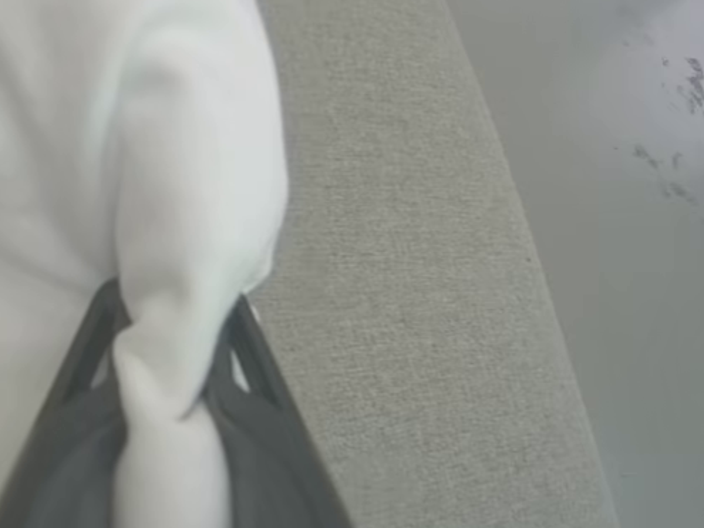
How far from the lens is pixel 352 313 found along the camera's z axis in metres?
0.244

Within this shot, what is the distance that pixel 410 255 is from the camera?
0.268 metres

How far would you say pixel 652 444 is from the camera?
755mm

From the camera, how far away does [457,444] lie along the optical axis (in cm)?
25.0

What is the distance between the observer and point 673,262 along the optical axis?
2.923ft

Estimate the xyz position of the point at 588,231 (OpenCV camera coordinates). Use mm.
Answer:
(241, -36, 844)

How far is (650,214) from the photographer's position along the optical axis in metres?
0.908

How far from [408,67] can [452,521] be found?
17.7 cm

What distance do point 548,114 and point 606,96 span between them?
113 mm

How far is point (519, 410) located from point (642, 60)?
0.879 m

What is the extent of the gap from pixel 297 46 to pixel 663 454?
2.031 ft

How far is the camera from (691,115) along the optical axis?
1.035 metres

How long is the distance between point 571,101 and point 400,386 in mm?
759

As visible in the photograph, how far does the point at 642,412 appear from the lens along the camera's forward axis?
0.768 meters

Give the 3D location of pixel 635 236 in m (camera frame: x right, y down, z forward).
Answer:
(0.296, -0.031, 0.878)

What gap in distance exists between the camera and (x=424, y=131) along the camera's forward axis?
29.9cm

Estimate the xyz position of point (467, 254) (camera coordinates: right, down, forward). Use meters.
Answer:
(0.041, -0.004, 0.285)
